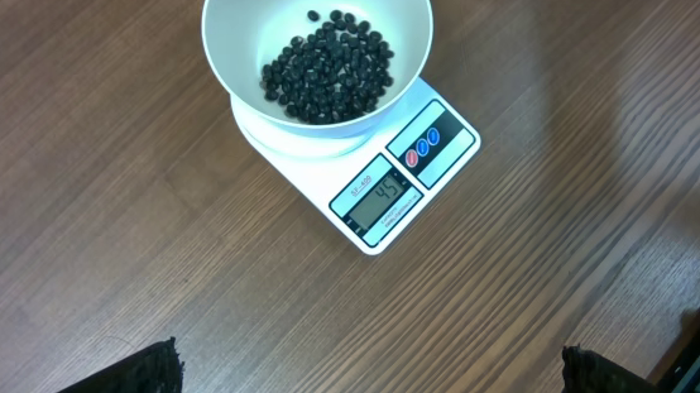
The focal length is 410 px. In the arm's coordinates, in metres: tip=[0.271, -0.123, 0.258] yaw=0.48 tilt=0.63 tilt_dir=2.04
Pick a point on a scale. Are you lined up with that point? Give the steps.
Scale: at (372, 176)
Spot straight below the gripper: (376, 314)
Gap right in the picture ≈ -0.005 m
Gap up in the picture ≈ 0.120 m
Picture right, in the arm's axes = (cos(yaw), sin(yaw)) = (cos(0.48), sin(0.48)) = (0.887, 0.462)
Picture up, in the arm's axes = (-sin(yaw), cos(yaw)) = (-0.462, 0.887)
Move = gap right × picture right + gap up × picture up = -0.005 × (0.887, 0.462) + 0.120 × (-0.462, 0.887) = (-0.060, 0.104) m
New position = tip + move = (0.271, -0.123) + (-0.060, 0.104) = (0.211, -0.019) m
Length of the move = √((-0.060)² + 0.104²) = 0.120 m
Lined up (within 0.02 m)? 0.120 ≥ 0.02, so no
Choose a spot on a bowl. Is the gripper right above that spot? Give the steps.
Bowl: at (250, 23)
Spot straight below the gripper: (376, 314)
Gap right in the picture ≈ -0.106 m
Gap up in the picture ≈ 0.237 m
Picture right, in the arm's axes = (cos(yaw), sin(yaw)) = (cos(0.48), sin(0.48)) = (0.887, 0.462)
Picture up, in the arm's axes = (-sin(yaw), cos(yaw)) = (-0.462, 0.887)
Move = gap right × picture right + gap up × picture up = -0.106 × (0.887, 0.462) + 0.237 × (-0.462, 0.887) = (-0.204, 0.161) m
New position = tip + move = (0.271, -0.123) + (-0.204, 0.161) = (0.067, 0.038) m
Length of the move = √((-0.204)² + 0.161²) = 0.260 m
Lined up (within 0.02 m)? 0.260 ≥ 0.02, so no
